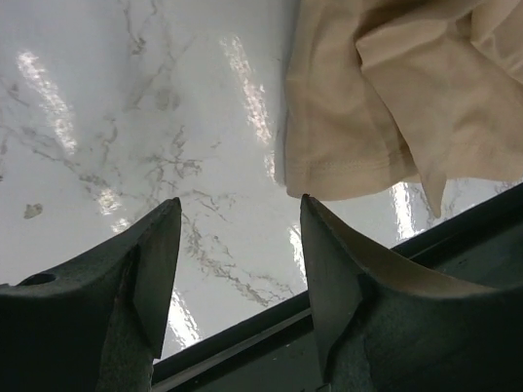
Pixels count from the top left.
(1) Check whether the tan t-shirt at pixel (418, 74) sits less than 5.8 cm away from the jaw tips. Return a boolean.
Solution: False
